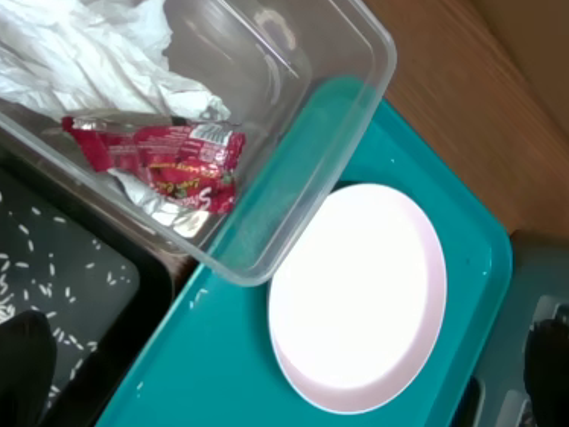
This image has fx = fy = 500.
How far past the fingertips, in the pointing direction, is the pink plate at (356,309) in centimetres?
25.5 cm
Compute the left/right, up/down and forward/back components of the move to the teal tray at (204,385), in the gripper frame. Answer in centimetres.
left by 6.3 cm, down by 22.6 cm and forward by 17.6 cm
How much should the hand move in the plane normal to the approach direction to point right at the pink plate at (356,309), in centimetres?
right by 5.4 cm and down by 22.6 cm
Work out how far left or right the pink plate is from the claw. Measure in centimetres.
right by 5.4 cm
